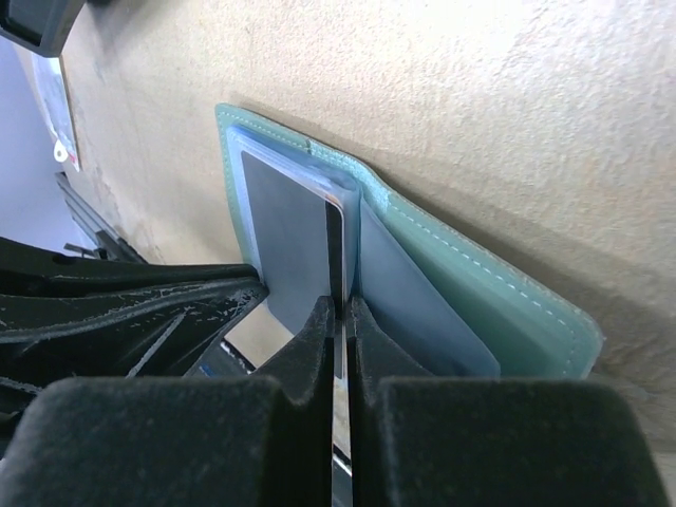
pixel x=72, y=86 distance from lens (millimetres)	364
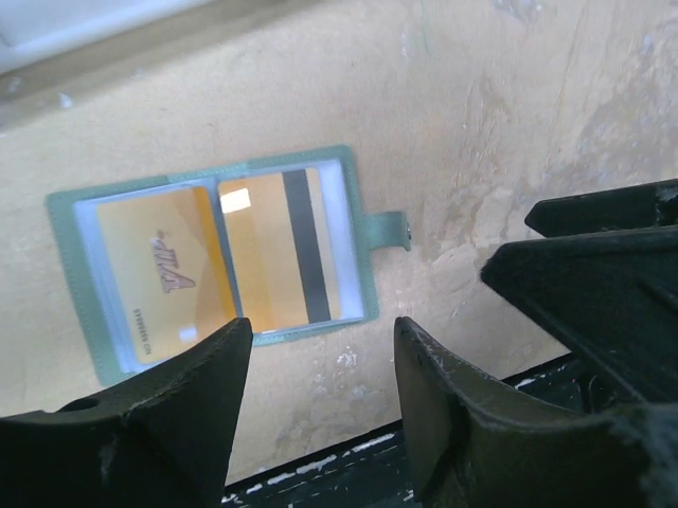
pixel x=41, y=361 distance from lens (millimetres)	213
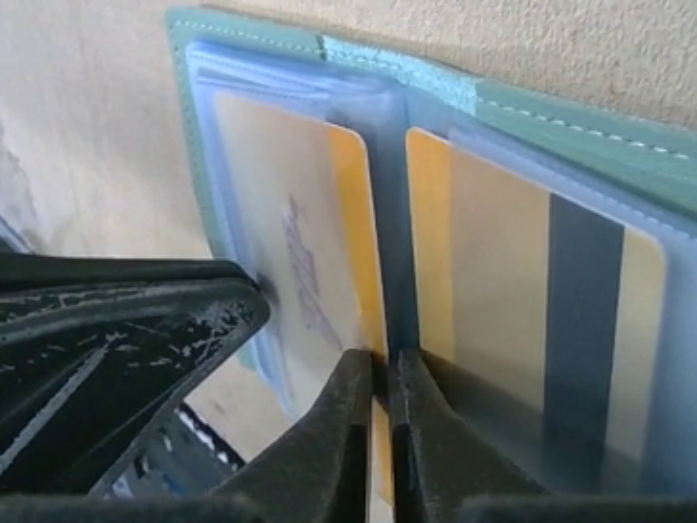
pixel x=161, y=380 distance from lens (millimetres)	169
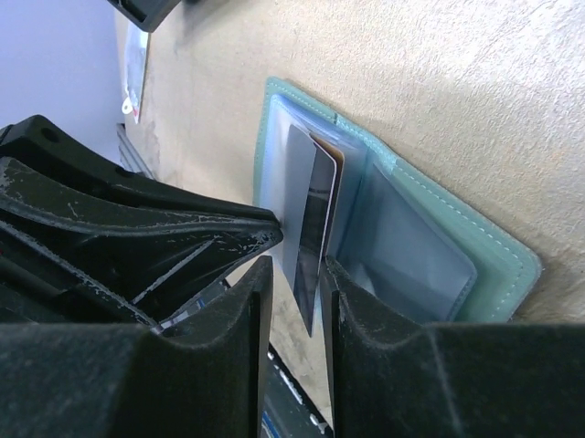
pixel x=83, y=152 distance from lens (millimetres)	160
